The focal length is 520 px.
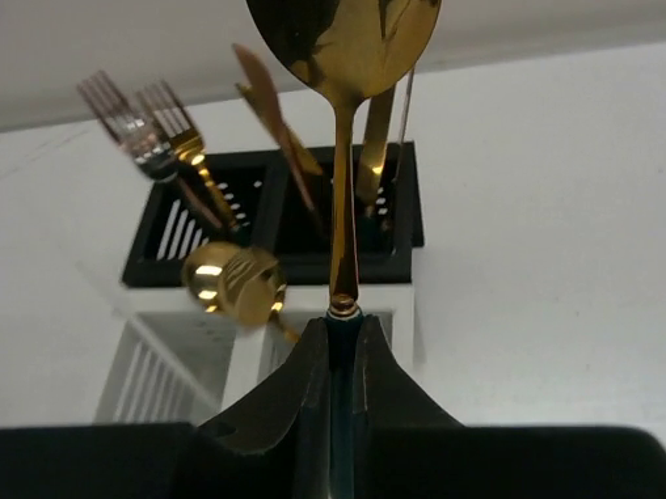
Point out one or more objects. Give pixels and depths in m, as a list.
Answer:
- gold spoon (342, 24): 0.106 m

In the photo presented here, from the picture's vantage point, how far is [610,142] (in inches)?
18.49

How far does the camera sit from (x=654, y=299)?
384 millimetres

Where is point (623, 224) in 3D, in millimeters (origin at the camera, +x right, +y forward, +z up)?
(246, 422, 21)

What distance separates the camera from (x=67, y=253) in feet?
1.78

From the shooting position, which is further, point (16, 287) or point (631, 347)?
point (16, 287)

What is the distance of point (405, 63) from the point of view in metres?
0.11

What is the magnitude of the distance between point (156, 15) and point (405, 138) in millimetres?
298

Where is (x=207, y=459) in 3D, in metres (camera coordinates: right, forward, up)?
(-0.009, 0.037, -0.015)

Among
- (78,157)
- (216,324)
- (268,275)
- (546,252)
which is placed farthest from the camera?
(78,157)

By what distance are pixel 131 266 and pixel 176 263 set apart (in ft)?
0.10

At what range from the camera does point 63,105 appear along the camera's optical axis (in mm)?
676

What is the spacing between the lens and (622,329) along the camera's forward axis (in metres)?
0.38

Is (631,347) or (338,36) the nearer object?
(338,36)

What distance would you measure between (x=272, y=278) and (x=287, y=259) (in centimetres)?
2.3

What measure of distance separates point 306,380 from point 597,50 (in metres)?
0.58

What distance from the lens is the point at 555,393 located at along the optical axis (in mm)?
364

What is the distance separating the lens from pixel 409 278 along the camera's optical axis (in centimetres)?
29.7
